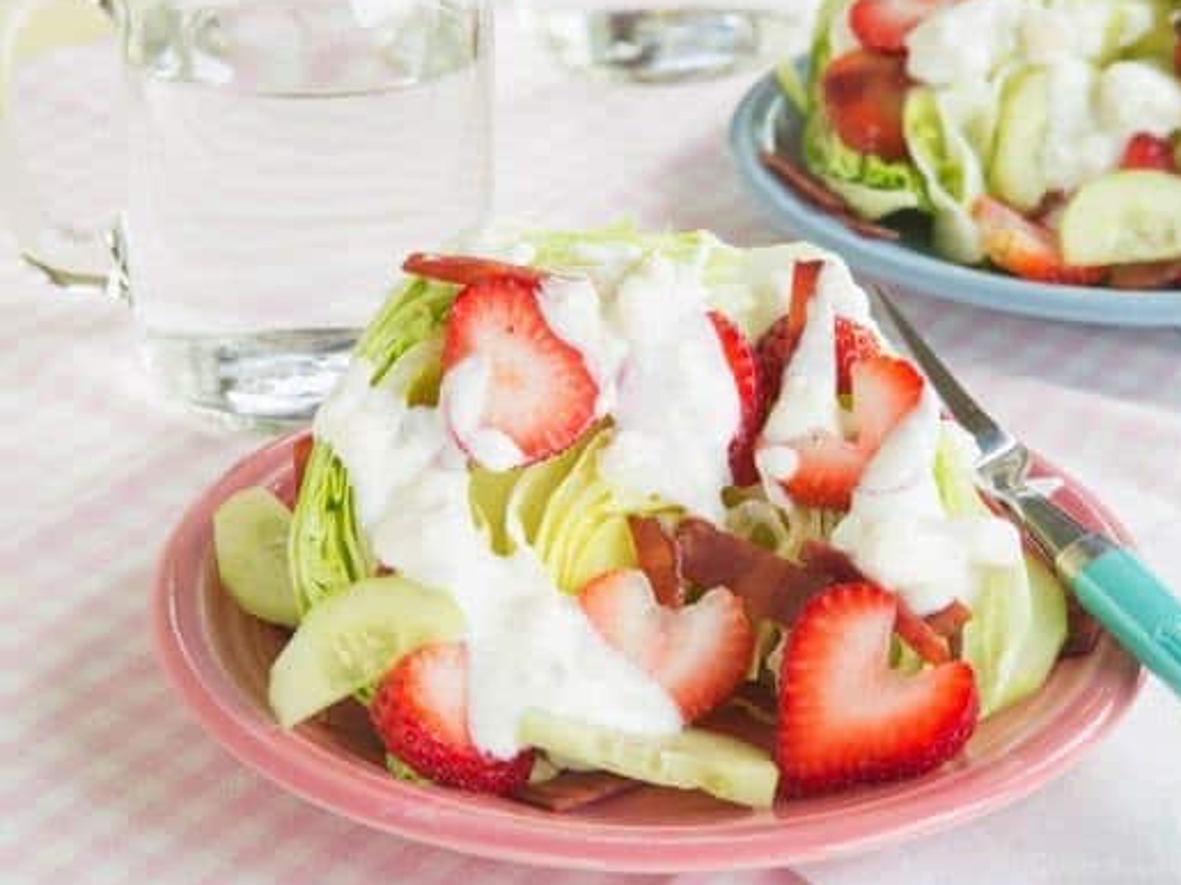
What is the depth value of the spot at pixel (468, 750) (inches)? Digits only. 25.8
What is the depth value of the chopped bacon piece at (746, 572) (inches)? Digits only. 26.7
What is the depth value of the cucumber slice at (661, 757) (inches)? Digits only. 25.8
What is the depth value of the spot at pixel (102, 248) (inches)? Digits only. 35.3
What is the depth value of the red strawberry at (863, 698) (inches)? Digits only. 25.9
What is the depth value of the pink plate at (615, 824) (inches)? Digits only. 25.3
Checking: how far is the spot at pixel (831, 290) from my camera right now (inches)? Digits only. 28.0
I'm wondering how far the chopped bacon piece at (746, 572) is from the red strawberry at (863, 698). I need it in inches. Digits only. 1.5
